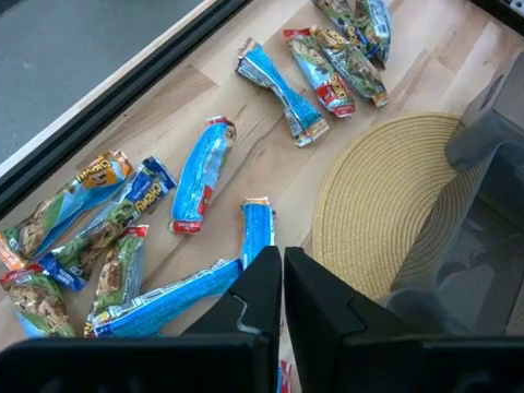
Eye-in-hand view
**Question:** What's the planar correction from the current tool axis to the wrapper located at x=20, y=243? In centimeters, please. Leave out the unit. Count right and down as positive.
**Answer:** -20.0, 7.7

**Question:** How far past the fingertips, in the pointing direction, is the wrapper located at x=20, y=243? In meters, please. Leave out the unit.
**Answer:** 0.161

